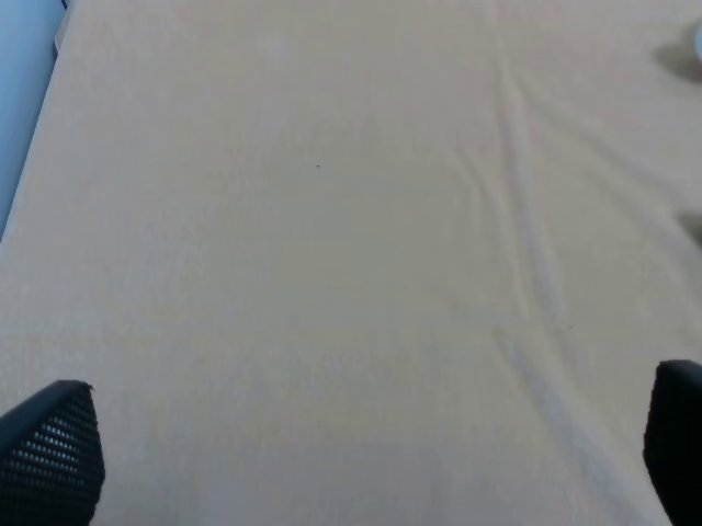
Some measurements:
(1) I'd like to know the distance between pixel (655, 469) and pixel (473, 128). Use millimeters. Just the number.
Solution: 398
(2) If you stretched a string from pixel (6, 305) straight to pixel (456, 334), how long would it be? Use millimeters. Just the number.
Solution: 293
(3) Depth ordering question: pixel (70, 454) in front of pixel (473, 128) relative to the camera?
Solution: Yes
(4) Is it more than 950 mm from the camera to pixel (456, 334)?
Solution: No
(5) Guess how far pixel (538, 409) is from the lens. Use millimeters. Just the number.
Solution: 374
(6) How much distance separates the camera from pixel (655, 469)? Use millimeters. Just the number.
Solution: 119
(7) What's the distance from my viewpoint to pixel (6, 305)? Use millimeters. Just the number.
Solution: 443
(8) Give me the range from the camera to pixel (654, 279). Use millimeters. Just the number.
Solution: 411
